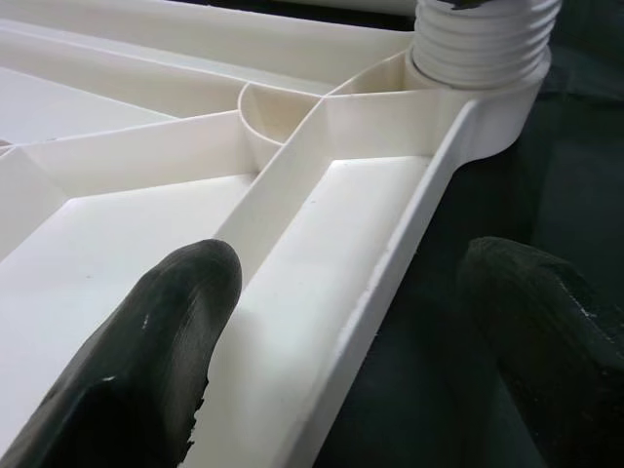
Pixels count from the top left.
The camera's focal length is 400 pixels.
how about the point at column 67, row 243, is it farther than 9 centimetres from the camera
Reply YES or NO.
Answer: YES
Compare the point at column 459, row 78 with the point at column 91, row 154: which one is closer to the camera?
Answer: the point at column 459, row 78
For this image, is the camera closer to the point at column 197, row 252 or not, when compared with the point at column 274, row 256? Reply YES or NO.
Answer: YES
Find the depth of the point at column 536, row 192. Roughly is fine. Don't use digits.
Answer: seventeen centimetres
What's the z-distance of the point at column 156, row 234 from the camera? Roughly is fine. Don't use digits.
Answer: eighteen centimetres
how far away is the point at column 156, row 234 from the point at column 91, row 154
Roughly is fine. Don't use digits.
Answer: six centimetres
